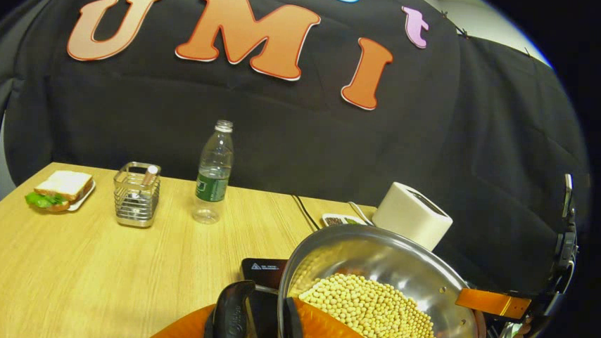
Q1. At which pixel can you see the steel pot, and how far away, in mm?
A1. (400,267), 263 mm

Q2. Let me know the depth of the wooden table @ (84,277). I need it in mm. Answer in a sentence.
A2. The photo places the wooden table @ (84,277) at a depth of 165 mm.

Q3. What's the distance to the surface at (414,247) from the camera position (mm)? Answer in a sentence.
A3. As far as I can tell, the surface at (414,247) is 269 mm from the camera.

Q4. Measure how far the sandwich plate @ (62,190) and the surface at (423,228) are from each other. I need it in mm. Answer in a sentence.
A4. As the crow flies, the sandwich plate @ (62,190) to the surface at (423,228) is 797 mm.

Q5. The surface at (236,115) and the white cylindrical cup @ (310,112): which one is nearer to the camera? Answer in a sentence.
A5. I can't find the white cylindrical cup in this picture.

